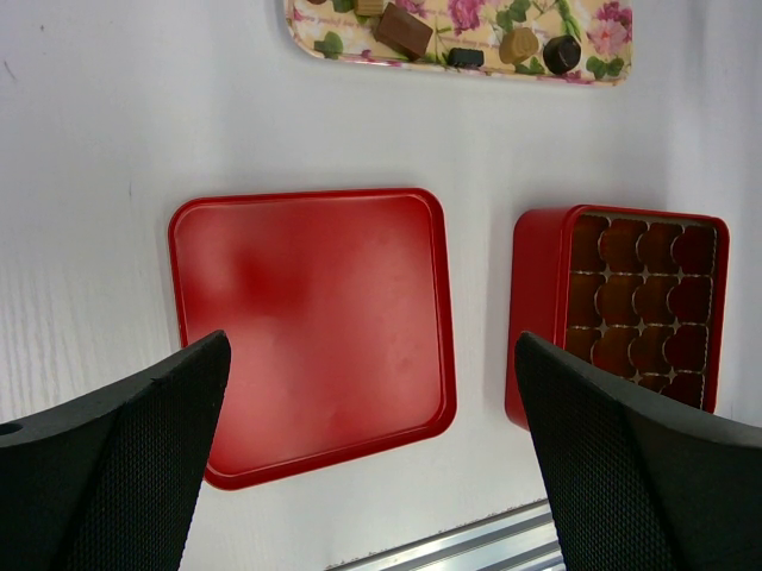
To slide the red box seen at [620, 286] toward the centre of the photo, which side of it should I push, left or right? Right.
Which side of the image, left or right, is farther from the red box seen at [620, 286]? Left.
